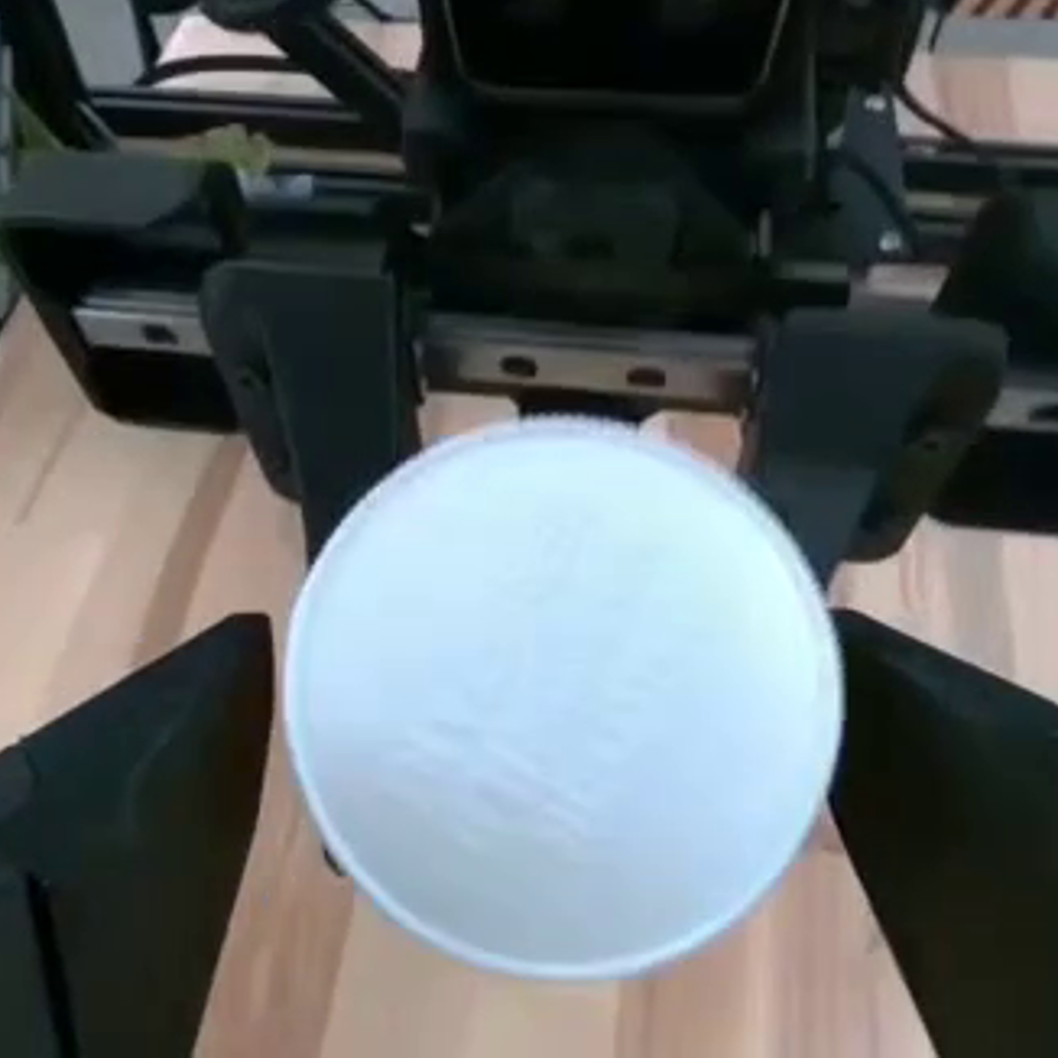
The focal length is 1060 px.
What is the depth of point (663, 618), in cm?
8.4
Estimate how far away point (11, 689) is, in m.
0.395
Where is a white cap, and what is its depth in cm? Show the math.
Pixel: (566, 663)
Endpoints: (563, 420), (563, 978)
Span in the image = 978 − 420 = 558 px
Actual span ≈ 4.4 cm
Distance from the camera = focal length × actual span / span in the image = 1060 × 4.4 / 558 = 8.4 cm
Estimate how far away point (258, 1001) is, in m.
0.328
